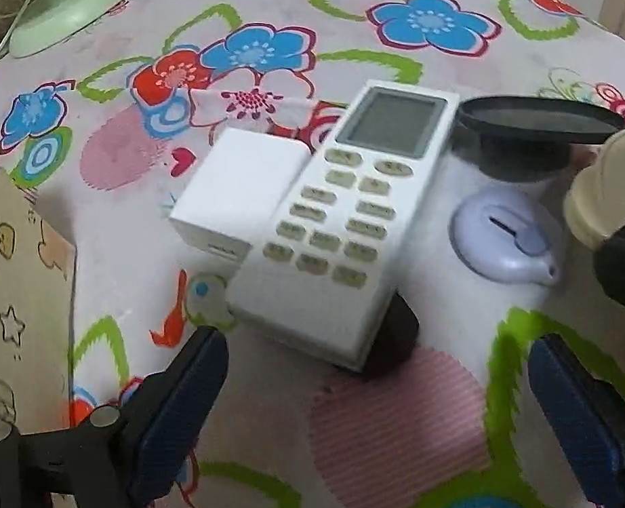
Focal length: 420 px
Input: From the camera, how far is the black oval dish at <534, 124>? Give it in m.
Output: 0.144
Input: please estimate depth for the white box at <236, 192>
Give it in m.
Output: 0.144
Input: How far does the camera sit from the lilac round gadget at <507, 232>? Give it in m.
Output: 0.135
Input: Work out whether pixel <474, 492> or pixel <562, 283> is the more distant one.
Output: pixel <562, 283>
Input: distance camera the white remote control at <358, 219>
Give it in m.
Output: 0.129
Input: Measured from the camera, is pixel <495, 169> farther than pixel <363, 2>? Reply YES or NO.
Output: NO
